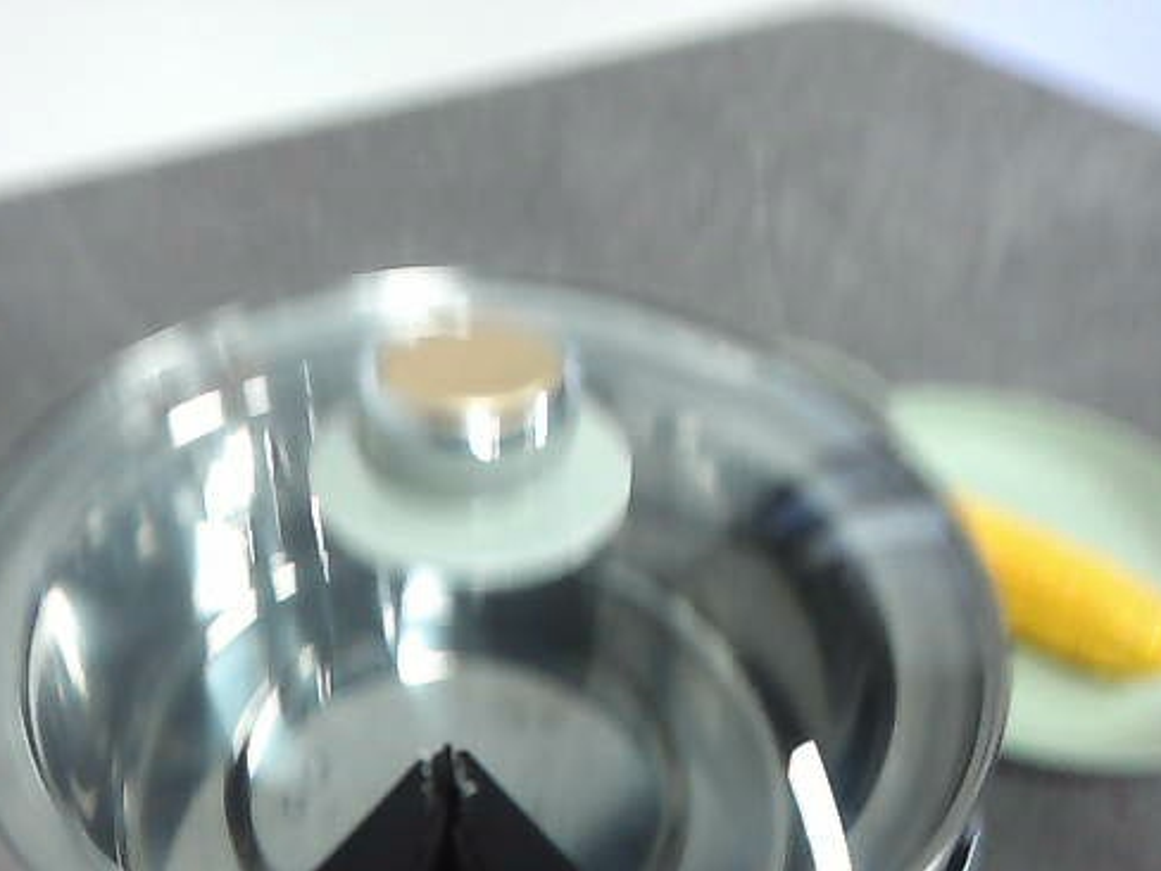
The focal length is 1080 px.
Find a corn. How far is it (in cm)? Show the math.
Position in the image: (1081, 605)
Edges: (1041, 649), (1088, 547)
Size in the image = sqrt((1088 - 1041)^2 + (649 - 547)^2) = 112 px
True size: about 4.1 cm
Depth = focal length * true size / size in the image = 1080 * 4.1 / 112 = 39.5 cm
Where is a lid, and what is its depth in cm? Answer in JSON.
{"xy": [567, 534], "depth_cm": 21.3}
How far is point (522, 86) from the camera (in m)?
0.80
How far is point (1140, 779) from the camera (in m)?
0.37
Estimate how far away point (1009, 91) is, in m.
0.79
